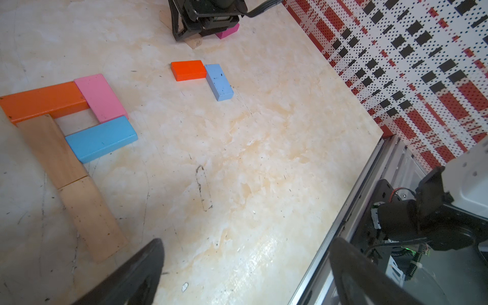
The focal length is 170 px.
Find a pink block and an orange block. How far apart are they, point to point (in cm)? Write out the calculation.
Pink block: at (104, 103), depth ~ 20.2 cm
Orange block: at (187, 70), depth ~ 27.2 cm
Gap across the image ~ 10.0 cm
Depth gap = 27.2 - 20.2 = 7.0 cm
Straight-line distance = sqrt(gap across the image**2 + depth gap**2) = sqrt(10.0**2 + 7.0**2) = 12.2 cm
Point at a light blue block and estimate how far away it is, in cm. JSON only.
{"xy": [94, 142], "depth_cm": 18.4}
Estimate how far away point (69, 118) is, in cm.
19.5
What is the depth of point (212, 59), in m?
0.321
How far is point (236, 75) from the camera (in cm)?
33.1
